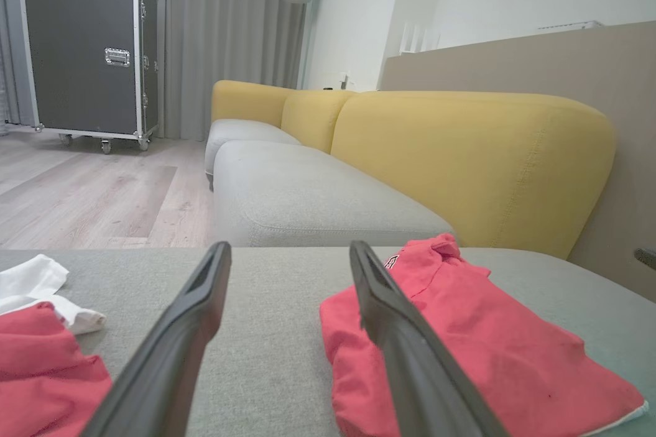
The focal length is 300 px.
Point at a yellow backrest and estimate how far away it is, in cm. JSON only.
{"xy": [499, 158], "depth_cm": 71.2}
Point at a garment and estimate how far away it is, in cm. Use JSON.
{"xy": [515, 344], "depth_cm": 23.1}
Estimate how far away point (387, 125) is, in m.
1.177
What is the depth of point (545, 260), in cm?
53.5
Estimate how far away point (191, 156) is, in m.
2.579
